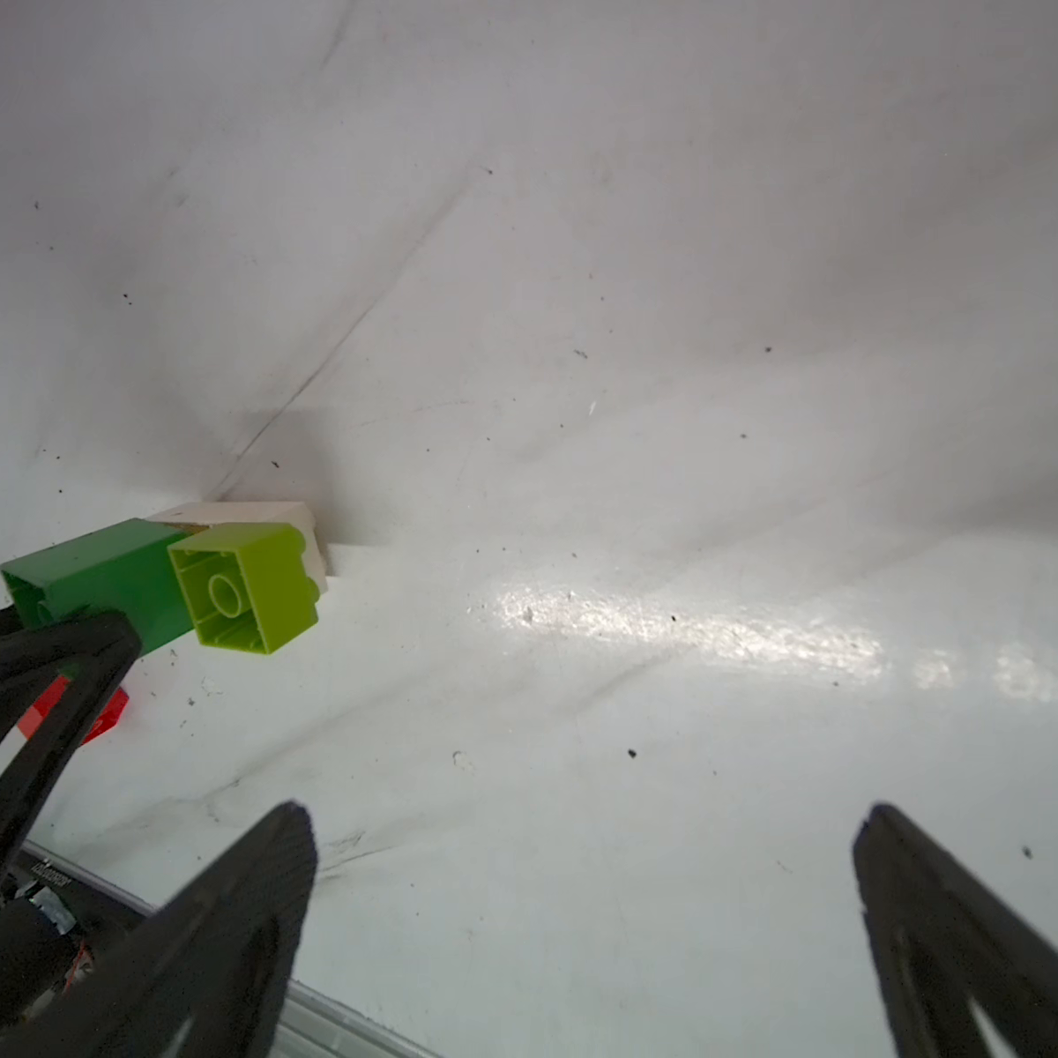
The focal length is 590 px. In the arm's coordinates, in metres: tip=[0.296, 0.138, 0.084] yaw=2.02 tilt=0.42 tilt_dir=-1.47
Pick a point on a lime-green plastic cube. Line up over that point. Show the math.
Lime-green plastic cube: pixel (250, 592)
Going straight down, the gripper lands at: (693, 625)
Error right in the picture: about -0.117 m
Error up in the picture: about 0.004 m
Picture right, in the arm's axes = (cos(yaw), sin(yaw)) = (cos(2.02), sin(2.02)) = (-0.434, 0.901)
Picture up, in the arm's axes = (-sin(yaw), cos(yaw)) = (-0.901, -0.434)
Move = error right * picture right + error up * picture up = -0.117 * (-0.434, 0.901) + 0.004 * (-0.901, -0.434) = (0.047, -0.107) m
Target = tip + move = (0.296, 0.138) + (0.047, -0.107) = (0.343, 0.031) m
Distance to move = sqrt(0.047^2 + (-0.107)^2) = 0.117 m
Already lined up (within 0.02 m)? 0.117 >= 0.02, so no
